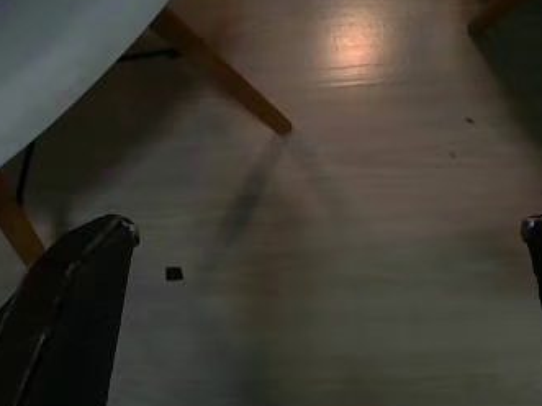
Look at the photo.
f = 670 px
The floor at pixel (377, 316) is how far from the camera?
approx. 817 millimeters
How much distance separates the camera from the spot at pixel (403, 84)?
approx. 902 millimeters
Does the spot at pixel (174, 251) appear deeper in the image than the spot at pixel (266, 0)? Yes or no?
no
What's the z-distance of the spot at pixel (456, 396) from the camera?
approx. 789 millimeters
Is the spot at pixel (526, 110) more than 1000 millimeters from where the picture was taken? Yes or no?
no
